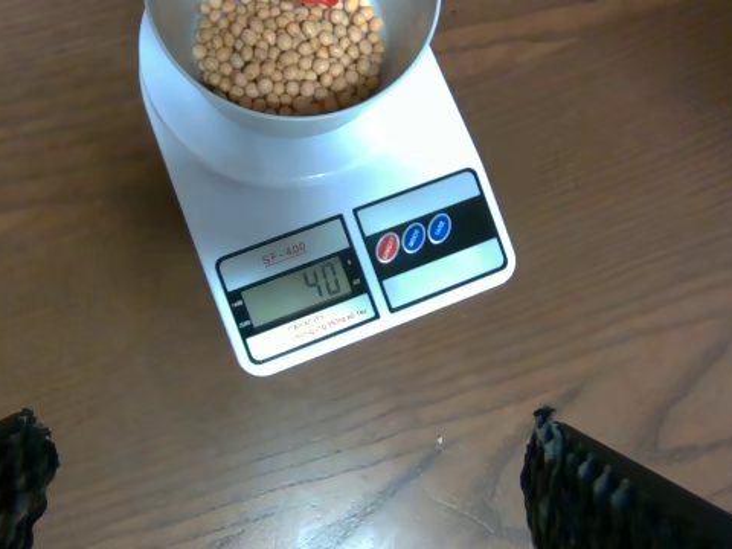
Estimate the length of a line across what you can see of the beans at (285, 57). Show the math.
True size ≈ 8.6 cm
Edges: (195, 57), (383, 57)
Size in the image = 383 - 195 = 188 px
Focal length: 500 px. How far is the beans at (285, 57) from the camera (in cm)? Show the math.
Distance = focal length * true size / size in the image = 500 * 8.6 / 188 = 22.9 cm
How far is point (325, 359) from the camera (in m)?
0.262
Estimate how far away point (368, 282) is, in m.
0.252
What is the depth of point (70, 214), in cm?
26.1
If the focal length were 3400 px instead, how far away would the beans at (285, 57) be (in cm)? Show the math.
Distance = focal length * true size / size in the image = 3400 * 8.6 / 188 = 155.5 cm
